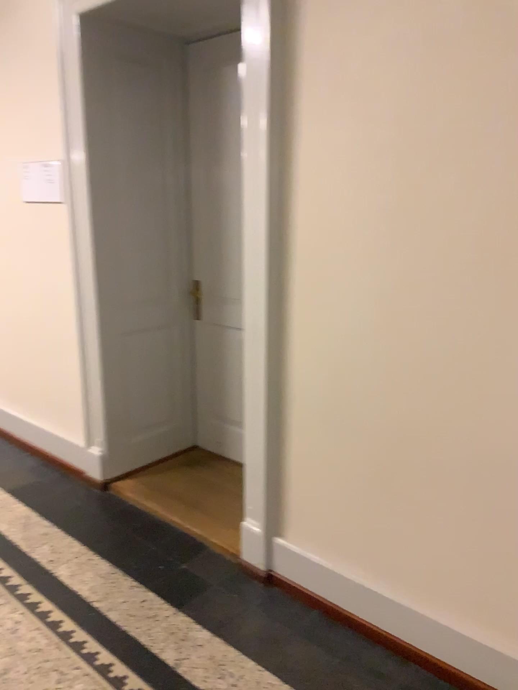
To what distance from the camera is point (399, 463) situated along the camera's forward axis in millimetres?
1891

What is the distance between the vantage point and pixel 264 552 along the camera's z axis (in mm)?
2340

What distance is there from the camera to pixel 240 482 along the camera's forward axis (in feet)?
9.85

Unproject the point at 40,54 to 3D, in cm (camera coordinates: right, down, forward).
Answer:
(-115, -150, 304)

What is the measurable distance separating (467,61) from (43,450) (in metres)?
3.03

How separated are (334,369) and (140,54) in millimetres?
2020

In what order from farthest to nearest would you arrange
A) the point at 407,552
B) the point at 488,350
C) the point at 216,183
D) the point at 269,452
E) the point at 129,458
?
the point at 129,458, the point at 216,183, the point at 269,452, the point at 407,552, the point at 488,350

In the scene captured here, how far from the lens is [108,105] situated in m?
2.82

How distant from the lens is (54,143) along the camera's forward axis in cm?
313

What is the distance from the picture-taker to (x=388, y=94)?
5.66ft

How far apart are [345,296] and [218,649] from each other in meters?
1.29

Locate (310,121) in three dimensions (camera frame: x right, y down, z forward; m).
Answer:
(0.18, -0.73, 1.92)

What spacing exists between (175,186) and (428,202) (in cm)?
185

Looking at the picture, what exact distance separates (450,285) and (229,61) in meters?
1.89

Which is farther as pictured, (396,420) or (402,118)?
(396,420)

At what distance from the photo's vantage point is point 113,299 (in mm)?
3002

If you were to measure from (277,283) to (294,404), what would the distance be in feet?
1.49

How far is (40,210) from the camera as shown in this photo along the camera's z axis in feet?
10.7

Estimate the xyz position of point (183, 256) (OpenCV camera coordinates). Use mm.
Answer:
(-430, -470, 3312)

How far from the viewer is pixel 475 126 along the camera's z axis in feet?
5.14

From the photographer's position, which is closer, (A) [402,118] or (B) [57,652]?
(A) [402,118]

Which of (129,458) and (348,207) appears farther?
(129,458)

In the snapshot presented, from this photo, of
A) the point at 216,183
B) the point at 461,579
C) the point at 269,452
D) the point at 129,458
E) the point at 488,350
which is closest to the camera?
the point at 488,350
